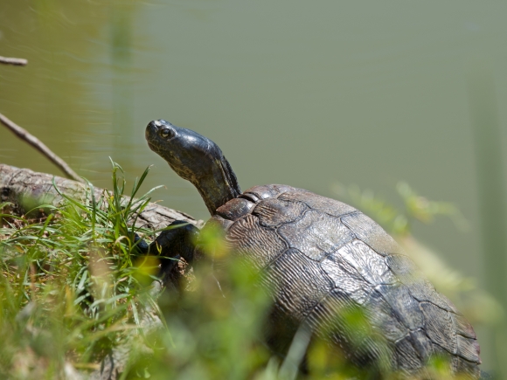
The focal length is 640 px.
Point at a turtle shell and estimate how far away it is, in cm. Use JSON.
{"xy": [346, 276], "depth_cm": 33.5}
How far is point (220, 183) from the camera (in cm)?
43.2
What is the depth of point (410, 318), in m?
0.32
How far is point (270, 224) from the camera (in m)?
0.37
